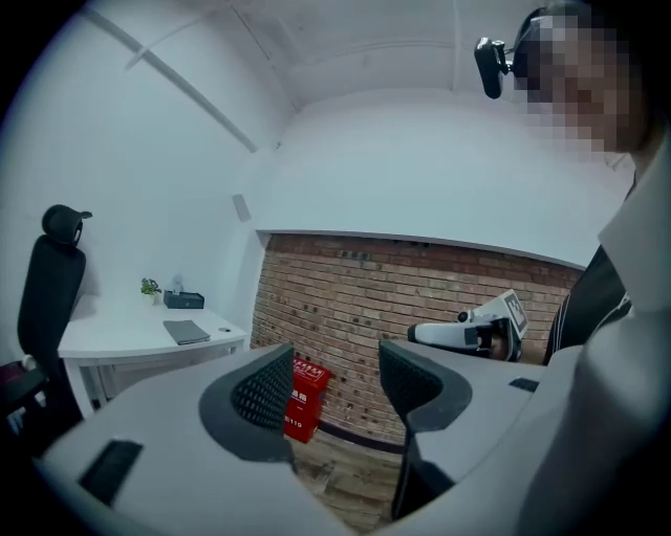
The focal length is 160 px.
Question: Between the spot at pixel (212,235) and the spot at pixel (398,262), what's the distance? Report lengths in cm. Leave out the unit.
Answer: 128.9

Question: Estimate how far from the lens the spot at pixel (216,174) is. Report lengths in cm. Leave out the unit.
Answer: 89.6

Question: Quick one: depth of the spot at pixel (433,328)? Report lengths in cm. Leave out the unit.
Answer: 14.6

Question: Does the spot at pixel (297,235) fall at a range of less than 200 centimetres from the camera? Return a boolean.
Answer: True

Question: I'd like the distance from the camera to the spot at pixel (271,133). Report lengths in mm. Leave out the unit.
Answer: 1179

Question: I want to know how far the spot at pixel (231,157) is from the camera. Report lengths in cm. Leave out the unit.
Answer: 96.2

